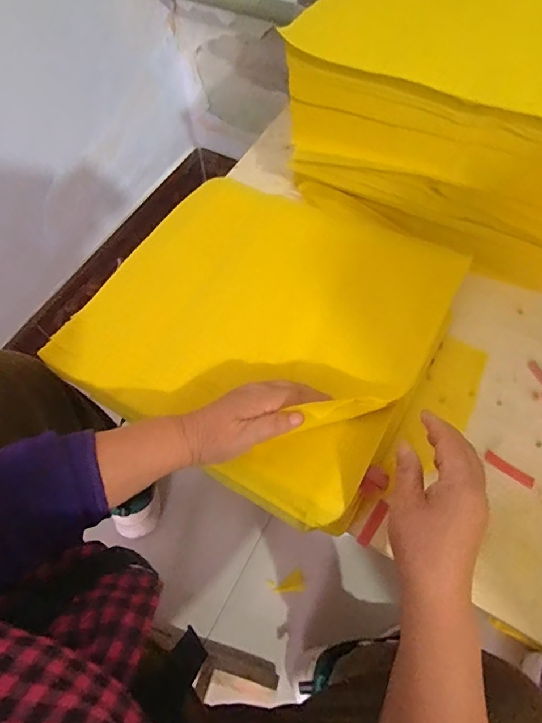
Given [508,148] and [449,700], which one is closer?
[449,700]

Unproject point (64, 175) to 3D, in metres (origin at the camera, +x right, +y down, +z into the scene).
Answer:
(-0.393, -0.355, 0.811)

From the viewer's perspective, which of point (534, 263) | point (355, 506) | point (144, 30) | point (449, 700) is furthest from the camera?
point (144, 30)

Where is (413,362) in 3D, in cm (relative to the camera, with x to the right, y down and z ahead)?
(14.4, 0.1, 43.4)

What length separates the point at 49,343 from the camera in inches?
18.26

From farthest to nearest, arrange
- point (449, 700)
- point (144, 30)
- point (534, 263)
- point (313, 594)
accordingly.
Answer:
1. point (144, 30)
2. point (313, 594)
3. point (534, 263)
4. point (449, 700)

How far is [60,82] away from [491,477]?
2.899ft

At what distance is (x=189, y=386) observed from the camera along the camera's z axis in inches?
17.10

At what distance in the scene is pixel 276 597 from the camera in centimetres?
74.5

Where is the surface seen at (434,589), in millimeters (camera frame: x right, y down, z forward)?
(107, 149, 282)

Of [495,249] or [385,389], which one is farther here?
[495,249]

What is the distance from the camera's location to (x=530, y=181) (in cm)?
40.9

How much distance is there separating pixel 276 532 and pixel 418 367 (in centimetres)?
49.0

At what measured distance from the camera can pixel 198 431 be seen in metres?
0.363

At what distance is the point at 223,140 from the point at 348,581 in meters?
1.028

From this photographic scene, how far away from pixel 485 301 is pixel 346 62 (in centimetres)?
30.2

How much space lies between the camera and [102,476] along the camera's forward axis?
33.2 centimetres

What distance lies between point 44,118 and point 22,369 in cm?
50.9

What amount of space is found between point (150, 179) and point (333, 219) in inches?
25.25

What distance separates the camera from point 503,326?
1.620ft

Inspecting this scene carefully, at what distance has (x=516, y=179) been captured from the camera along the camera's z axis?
41.5 cm

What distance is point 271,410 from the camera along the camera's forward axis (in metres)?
0.369

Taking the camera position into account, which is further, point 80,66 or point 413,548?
point 80,66
